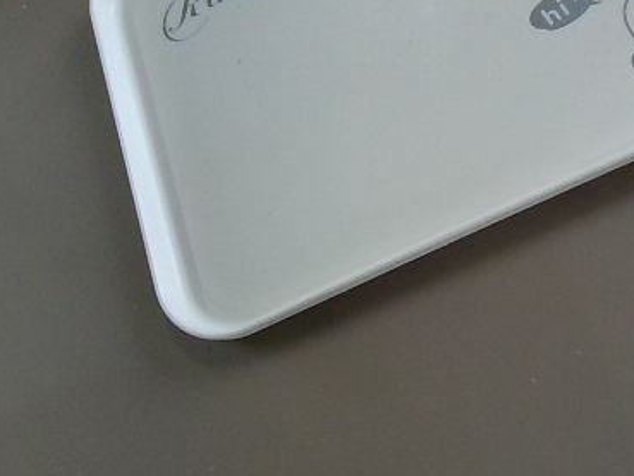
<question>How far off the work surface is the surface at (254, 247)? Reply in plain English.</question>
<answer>Relative to the work surface, the height of the surface at (254, 247) is 0.000 metres.</answer>
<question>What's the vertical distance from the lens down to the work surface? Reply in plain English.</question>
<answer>The camera is 0.292 metres above the work surface.</answer>
